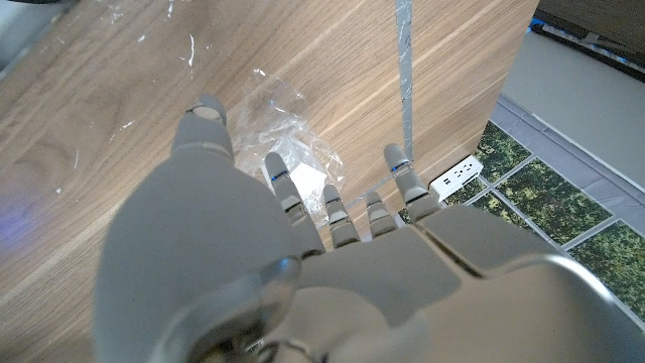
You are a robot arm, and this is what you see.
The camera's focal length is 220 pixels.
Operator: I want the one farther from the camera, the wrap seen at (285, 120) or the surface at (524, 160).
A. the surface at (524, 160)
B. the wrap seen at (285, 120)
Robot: A. the surface at (524, 160)
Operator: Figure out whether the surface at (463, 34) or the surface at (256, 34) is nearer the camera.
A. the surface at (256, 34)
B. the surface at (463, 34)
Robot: A. the surface at (256, 34)
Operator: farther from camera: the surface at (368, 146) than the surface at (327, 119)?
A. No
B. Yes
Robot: B. Yes
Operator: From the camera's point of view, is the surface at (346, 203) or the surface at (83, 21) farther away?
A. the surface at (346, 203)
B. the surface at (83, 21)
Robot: A. the surface at (346, 203)
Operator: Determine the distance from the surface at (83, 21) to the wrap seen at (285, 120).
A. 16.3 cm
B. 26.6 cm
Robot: A. 16.3 cm
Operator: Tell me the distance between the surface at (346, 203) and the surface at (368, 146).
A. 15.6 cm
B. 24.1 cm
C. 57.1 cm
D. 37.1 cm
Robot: A. 15.6 cm
